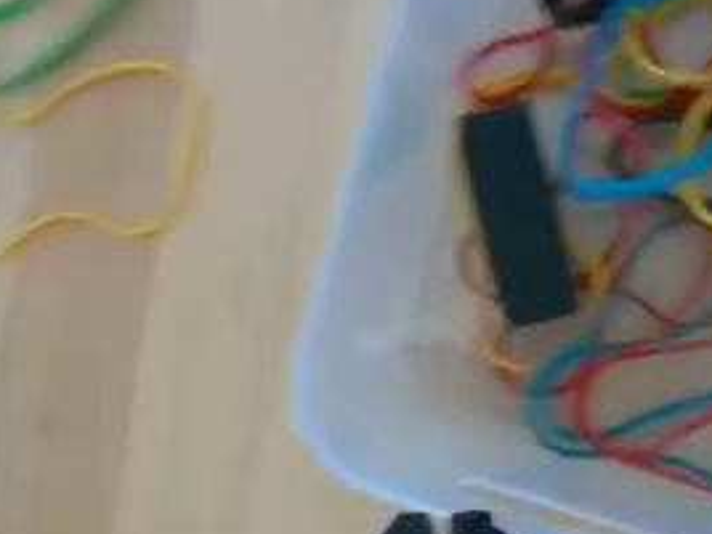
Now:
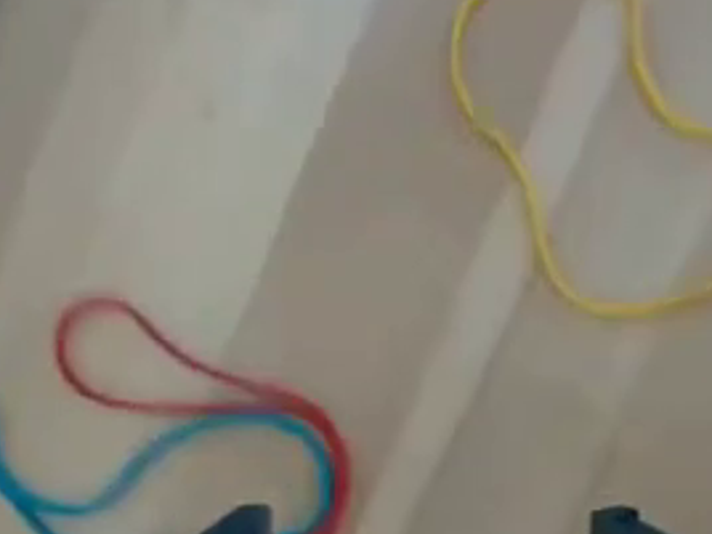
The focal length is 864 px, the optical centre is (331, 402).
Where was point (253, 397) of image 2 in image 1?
out of view
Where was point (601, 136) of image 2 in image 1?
out of view
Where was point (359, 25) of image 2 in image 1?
out of view
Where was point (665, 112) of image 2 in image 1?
out of view
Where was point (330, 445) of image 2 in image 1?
out of view
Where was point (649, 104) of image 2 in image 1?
out of view
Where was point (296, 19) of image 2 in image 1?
out of view
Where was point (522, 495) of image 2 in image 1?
out of view
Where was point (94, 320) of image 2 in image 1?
out of view
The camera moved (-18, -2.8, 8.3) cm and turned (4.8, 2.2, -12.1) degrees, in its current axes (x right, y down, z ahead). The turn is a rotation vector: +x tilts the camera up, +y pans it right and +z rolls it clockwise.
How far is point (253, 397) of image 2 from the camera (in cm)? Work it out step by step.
Same point in image 1: out of view, so can't triangulate
Estimated depth ≈ 21.4 cm
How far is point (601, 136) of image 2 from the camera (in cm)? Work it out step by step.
Same point in image 1: out of view, so can't triangulate
Estimated depth ≈ 20.0 cm
